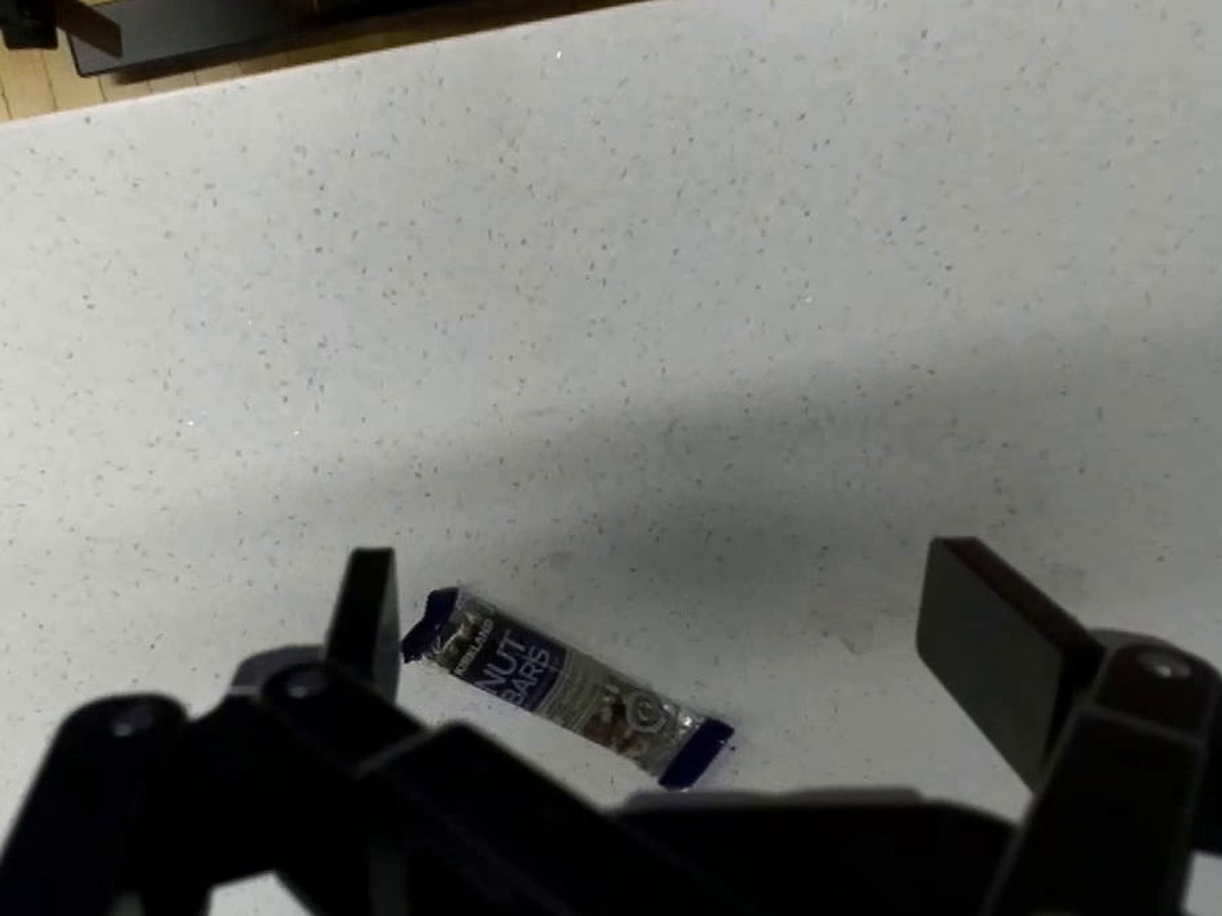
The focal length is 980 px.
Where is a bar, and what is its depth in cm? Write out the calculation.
Pixel: (567, 689)
Edge pixels: (422, 618), (713, 759)
Size in pixels = √((713 - 422)² + (759 - 618)²) = 323 px
True size ≈ 15.9 cm
Distance = focal length × true size / size in pixels = 980 × 15.9 / 323 = 48.2 cm
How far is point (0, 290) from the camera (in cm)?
41.4
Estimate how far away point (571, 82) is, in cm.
40.1
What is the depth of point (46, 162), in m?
0.40
